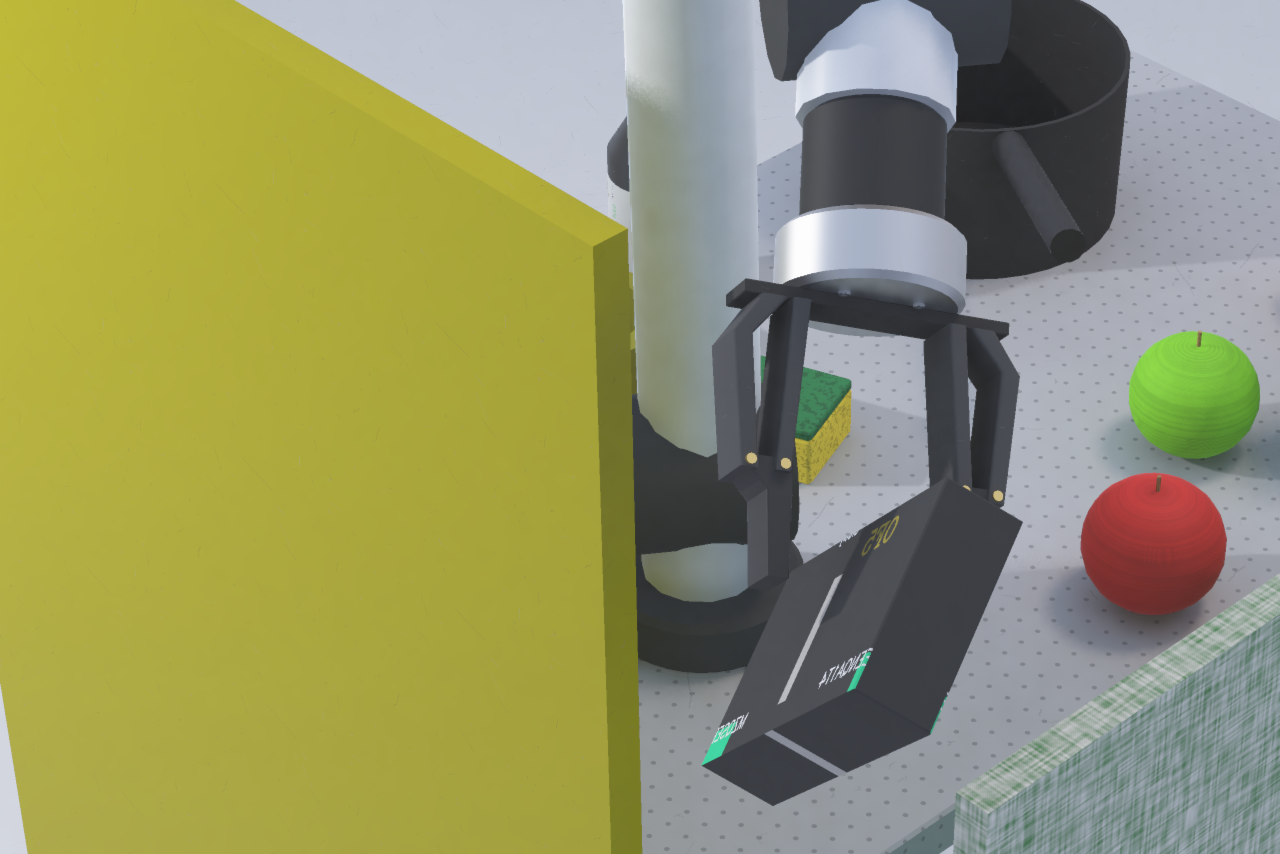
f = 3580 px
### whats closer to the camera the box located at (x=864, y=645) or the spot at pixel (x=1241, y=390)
the box located at (x=864, y=645)

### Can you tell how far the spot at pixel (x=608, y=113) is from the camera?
about 3.91 m

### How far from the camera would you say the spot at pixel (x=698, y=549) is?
about 2.01 m

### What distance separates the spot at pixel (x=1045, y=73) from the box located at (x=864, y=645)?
about 1.13 m

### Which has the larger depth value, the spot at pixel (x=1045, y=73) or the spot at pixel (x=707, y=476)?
the spot at pixel (x=1045, y=73)

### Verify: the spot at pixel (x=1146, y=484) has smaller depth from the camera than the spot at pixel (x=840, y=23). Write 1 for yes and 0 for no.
0

